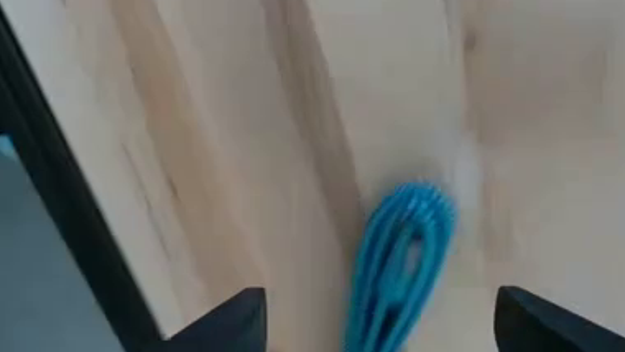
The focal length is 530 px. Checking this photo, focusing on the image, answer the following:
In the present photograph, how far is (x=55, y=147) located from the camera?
200 mm

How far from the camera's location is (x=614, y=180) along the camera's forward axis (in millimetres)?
156

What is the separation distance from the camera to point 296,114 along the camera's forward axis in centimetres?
17.3

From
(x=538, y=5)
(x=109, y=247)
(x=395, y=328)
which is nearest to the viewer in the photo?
(x=538, y=5)

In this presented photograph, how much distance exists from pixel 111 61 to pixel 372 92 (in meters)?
0.087

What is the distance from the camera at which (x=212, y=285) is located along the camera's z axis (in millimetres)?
208

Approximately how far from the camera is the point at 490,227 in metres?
0.171

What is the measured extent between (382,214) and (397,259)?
17 millimetres

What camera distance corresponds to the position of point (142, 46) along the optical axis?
0.580ft

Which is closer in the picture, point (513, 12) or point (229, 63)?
point (513, 12)

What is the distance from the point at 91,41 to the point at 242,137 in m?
0.058

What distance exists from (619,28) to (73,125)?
177 mm

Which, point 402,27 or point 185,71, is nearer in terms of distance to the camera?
point 402,27

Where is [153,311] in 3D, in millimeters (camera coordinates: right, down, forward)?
(-66, 57, 223)

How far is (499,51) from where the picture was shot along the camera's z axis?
151 millimetres

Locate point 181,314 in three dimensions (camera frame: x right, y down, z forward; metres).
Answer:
(-0.054, 0.058, 0.220)

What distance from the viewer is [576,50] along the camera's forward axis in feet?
0.480
